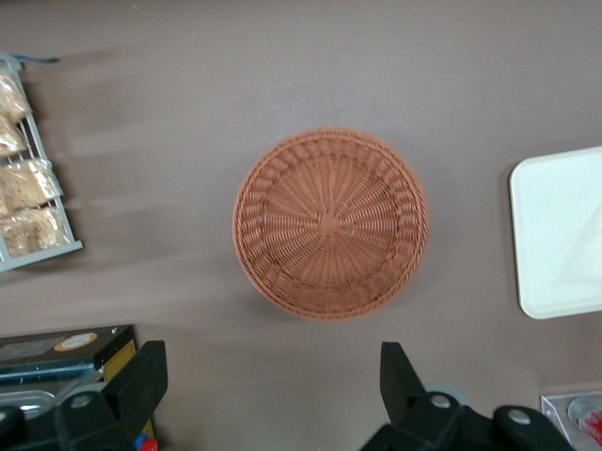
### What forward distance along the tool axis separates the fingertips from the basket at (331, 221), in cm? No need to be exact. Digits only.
43

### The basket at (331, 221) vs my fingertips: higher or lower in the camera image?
higher

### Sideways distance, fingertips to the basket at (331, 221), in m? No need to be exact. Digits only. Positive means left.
-0.06

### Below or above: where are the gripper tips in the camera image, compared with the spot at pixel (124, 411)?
above

